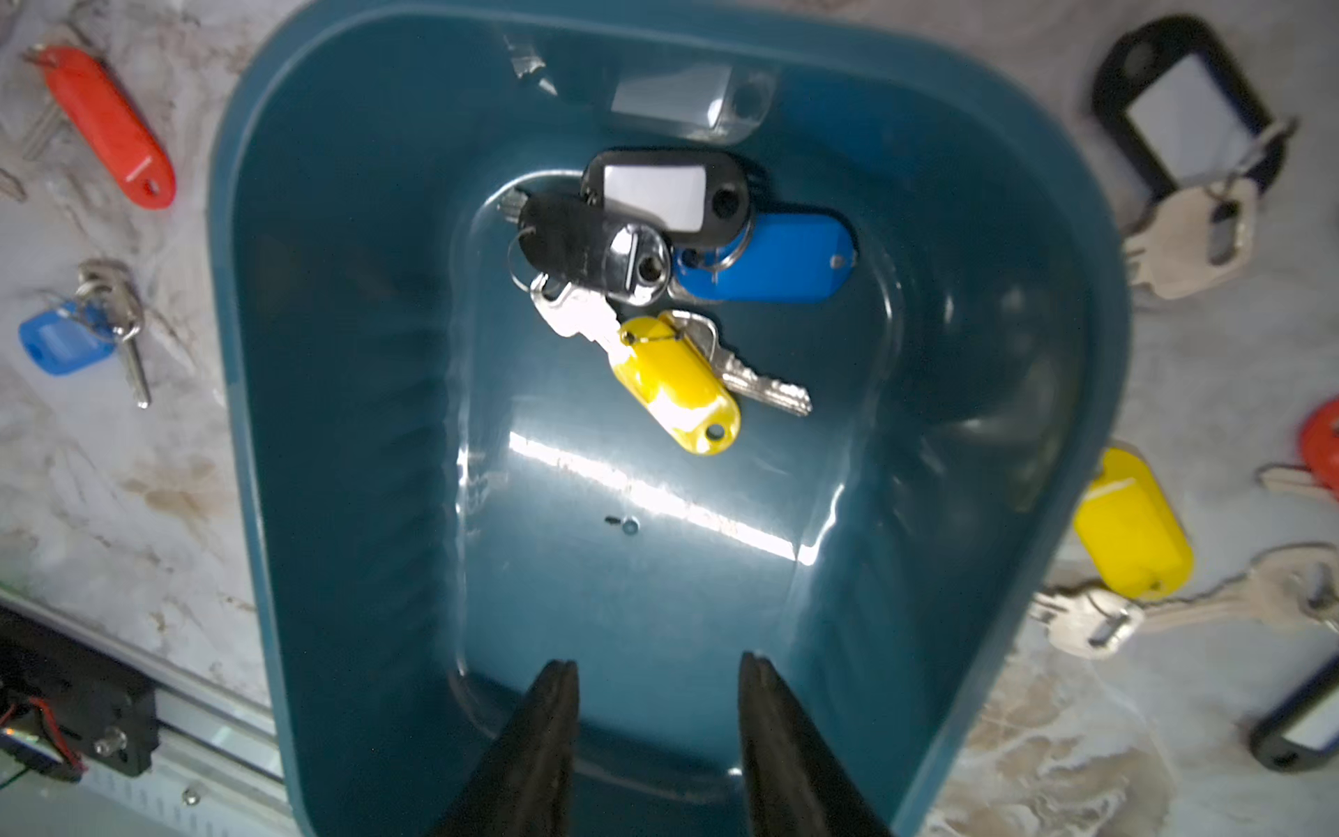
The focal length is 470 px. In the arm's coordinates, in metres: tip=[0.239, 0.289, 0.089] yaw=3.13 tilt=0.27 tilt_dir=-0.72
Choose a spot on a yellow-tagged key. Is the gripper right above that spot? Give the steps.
Yellow-tagged key: at (662, 370)
Going straight down, the gripper lands at: (705, 515)
Offset right in the image ≈ -0.013 m
Offset up in the image ≈ 0.048 m
Image right, in the arm's axes = (cos(yaw), sin(yaw)) = (cos(3.13), sin(3.13)) = (-1.000, 0.012)
Image up, in the arm's axes = (-sin(yaw), cos(yaw)) = (-0.012, -1.000)
Move = offset right · image right + offset up · image up = -0.013 · (-1.000, 0.012) + 0.048 · (-0.012, -1.000) = (0.012, -0.048) m
Goal = tip + move = (0.239, 0.289) + (0.012, -0.048) = (0.251, 0.241) m
Length of the move = √(0.012² + (-0.048)²) = 0.049 m
Lined up (within 0.02 m)? 0.049 ≥ 0.02, so no
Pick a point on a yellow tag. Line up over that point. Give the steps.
Yellow tag: at (1127, 527)
Going straight down, the gripper lands at: (705, 515)
Offset right in the image ≈ 0.124 m
Offset up in the image ≈ 0.008 m, ignoring height (the point only appears below the landing spot because of the viewpoint)
Image right, in the arm's axes = (cos(yaw), sin(yaw)) = (cos(3.13), sin(3.13)) = (-1.000, 0.012)
Image up, in the arm's axes = (-sin(yaw), cos(yaw)) = (-0.012, -1.000)
Move = offset right · image right + offset up · image up = 0.124 · (-1.000, 0.012) + 0.008 · (-0.012, -1.000) = (-0.124, -0.007) m
Goal = tip + move = (0.239, 0.289) + (-0.124, -0.007) = (0.115, 0.282) m
Length of the move = √((-0.124)² + (-0.007)²) = 0.124 m
Lined up already (within 0.02 m)? 0.124 ≥ 0.02, so no
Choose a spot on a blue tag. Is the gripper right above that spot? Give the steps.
Blue tag: at (797, 259)
Going straight down, the gripper lands at: (705, 515)
Offset right in the image ≈ 0.023 m
Offset up in the image ≈ 0.077 m
Image right, in the arm's axes = (cos(yaw), sin(yaw)) = (cos(3.13), sin(3.13)) = (-1.000, 0.012)
Image up, in the arm's axes = (-sin(yaw), cos(yaw)) = (-0.012, -1.000)
Move = offset right · image right + offset up · image up = 0.023 · (-1.000, 0.012) + 0.077 · (-0.012, -1.000) = (-0.024, -0.077) m
Goal = tip + move = (0.239, 0.289) + (-0.024, -0.077) = (0.215, 0.212) m
Length of the move = √((-0.024)² + (-0.077)²) = 0.081 m
Lined up (within 0.02 m)? 0.081 ≥ 0.02, so no
